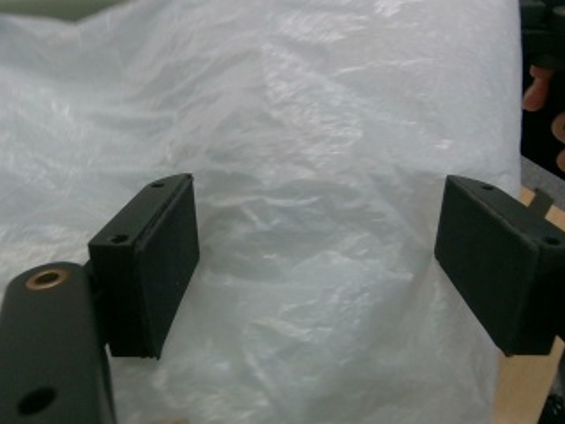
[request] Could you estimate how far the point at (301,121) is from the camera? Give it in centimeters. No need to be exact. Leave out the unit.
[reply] 14
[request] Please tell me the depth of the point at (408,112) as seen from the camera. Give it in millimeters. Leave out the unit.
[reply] 139
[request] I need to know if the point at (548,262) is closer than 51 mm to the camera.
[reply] no
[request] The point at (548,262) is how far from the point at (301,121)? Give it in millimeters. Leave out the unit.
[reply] 95
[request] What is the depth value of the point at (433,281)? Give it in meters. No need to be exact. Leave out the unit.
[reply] 0.12
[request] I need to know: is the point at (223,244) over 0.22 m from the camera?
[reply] no
